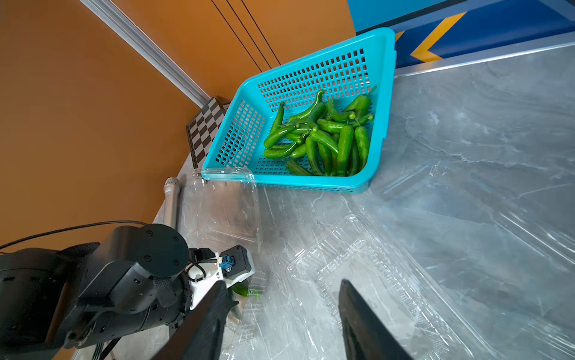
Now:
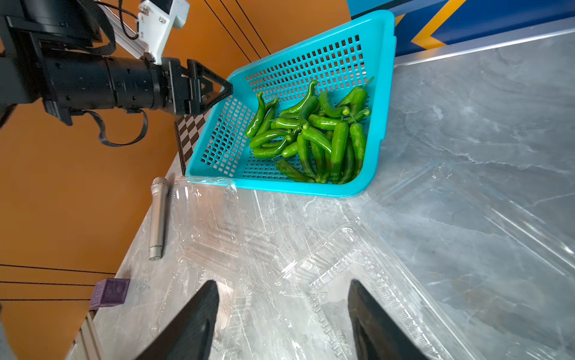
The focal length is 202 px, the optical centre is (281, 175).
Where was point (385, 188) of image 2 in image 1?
[387, 185]
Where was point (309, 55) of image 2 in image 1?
[317, 66]
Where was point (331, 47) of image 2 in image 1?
[337, 59]
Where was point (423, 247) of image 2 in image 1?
[421, 236]
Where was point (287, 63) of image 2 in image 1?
[297, 72]
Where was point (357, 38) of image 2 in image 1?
[361, 51]
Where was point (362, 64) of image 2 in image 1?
[366, 74]
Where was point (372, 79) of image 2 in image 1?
[375, 88]
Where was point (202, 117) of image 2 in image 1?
[214, 121]
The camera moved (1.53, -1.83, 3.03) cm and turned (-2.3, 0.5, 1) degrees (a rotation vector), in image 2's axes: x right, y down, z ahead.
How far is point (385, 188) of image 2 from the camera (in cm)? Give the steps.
Same point in image 1: (387, 185)
Lens distortion: small
With the camera's turn undone = (387, 185) rotated by (2.3, -0.5, -1) degrees = (385, 175)
Disparity in y = 175 - 188 = -13 px
Pixels from centre = 175 - 175 = 0 px
Depth = (focal length * move down - pixels from centre * move ahead) / disparity = (202 * (-1.83) - 0 * 3.03) / (-13) = (-369.66 - 0) / (-13) = -369.66 / (-13) = 28.4 cm
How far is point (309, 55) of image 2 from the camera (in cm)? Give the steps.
Same point in image 1: (317, 66)
Lens distortion: small, but non-square pixels can throw off triangulation
Depth: about 36.7 cm
